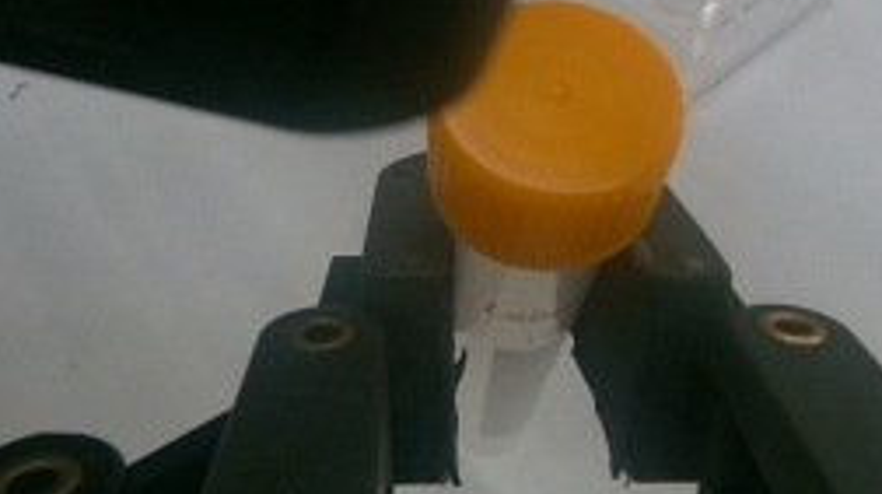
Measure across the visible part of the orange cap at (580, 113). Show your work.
Physical size ≈ 2.5 cm
Endpoints: (479, 251), (639, 34)
Apparent size = √((639 − 479)² + (251 − 34)²) = 270 px
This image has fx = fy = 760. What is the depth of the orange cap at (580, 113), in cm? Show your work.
Distance = focal length × physical size ÷ apparent size = 760 × 2.5 ÷ 270 = 7.0 cm
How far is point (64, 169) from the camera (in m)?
0.232
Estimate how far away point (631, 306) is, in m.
0.080
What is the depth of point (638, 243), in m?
0.081
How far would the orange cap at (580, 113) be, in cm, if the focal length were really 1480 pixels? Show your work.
Distance = focal length × physical size ÷ apparent size = 1480 × 2.5 ÷ 270 = 13.7 cm
